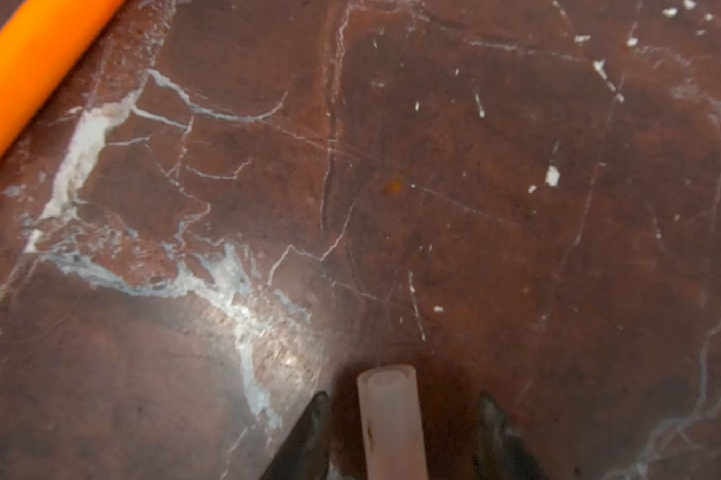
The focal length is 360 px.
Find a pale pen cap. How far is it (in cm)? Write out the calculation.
Pixel: (393, 434)
Opposite edges: (364, 448), (423, 441)
Span in pixels = √((423 − 364)² + (448 − 441)²) = 59 px
Real span ≈ 1.6 cm
Distance from the camera = focal length × real span ÷ span in pixels = 360 × 1.6 ÷ 59 = 9.8 cm
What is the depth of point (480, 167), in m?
0.106
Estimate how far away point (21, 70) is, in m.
0.101
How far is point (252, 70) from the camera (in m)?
0.111
